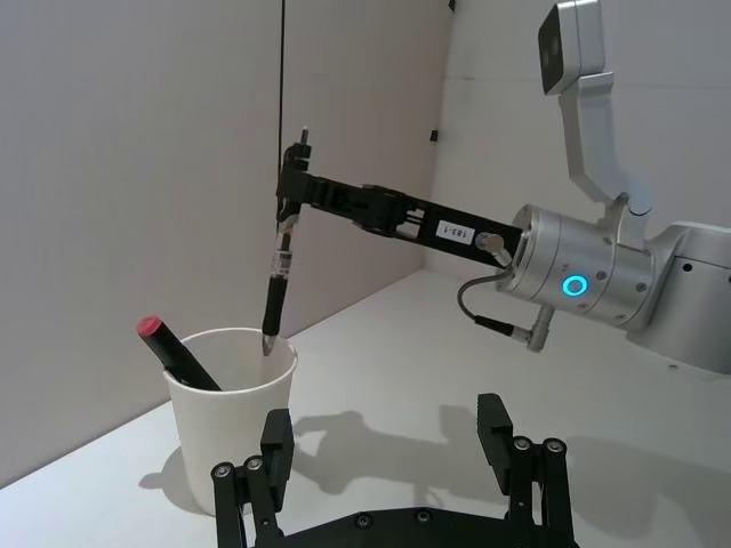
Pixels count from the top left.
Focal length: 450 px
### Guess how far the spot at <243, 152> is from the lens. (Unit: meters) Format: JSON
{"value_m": 0.437}

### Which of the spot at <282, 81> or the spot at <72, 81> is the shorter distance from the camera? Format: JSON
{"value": "spot at <72, 81>"}

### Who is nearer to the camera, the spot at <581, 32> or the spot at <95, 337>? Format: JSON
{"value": "spot at <581, 32>"}

